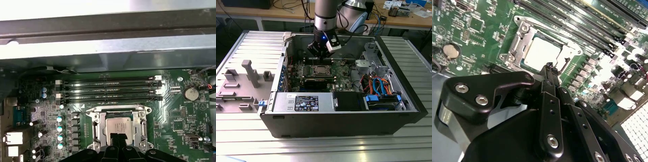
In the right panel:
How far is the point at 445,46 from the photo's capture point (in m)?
0.18

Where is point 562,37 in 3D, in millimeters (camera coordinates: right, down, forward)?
(30, -58, 185)

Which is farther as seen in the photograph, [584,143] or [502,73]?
[502,73]

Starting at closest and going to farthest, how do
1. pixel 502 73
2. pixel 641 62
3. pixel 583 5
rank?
1. pixel 502 73
2. pixel 583 5
3. pixel 641 62

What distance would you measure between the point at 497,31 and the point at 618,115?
0.23 m

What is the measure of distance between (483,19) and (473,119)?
0.487 feet

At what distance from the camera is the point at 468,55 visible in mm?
197

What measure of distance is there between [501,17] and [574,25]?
0.09m

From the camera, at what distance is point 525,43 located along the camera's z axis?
0.18 metres

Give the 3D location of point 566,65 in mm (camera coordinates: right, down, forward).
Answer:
(39, -22, 201)

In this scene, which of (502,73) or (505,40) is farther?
(505,40)

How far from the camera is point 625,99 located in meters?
0.21

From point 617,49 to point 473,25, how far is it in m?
0.19

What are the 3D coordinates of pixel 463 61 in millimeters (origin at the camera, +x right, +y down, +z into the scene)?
(-113, -29, 202)

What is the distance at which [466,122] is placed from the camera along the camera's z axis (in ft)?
0.22

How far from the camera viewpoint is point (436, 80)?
7.59 inches

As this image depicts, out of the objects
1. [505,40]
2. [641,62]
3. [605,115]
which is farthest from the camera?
[605,115]

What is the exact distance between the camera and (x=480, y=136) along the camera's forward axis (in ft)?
0.19

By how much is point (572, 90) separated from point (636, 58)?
0.11 metres

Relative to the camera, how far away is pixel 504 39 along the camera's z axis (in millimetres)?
187

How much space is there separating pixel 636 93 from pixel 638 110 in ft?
0.09

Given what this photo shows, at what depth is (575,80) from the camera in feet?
0.71

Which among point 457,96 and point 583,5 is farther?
point 583,5
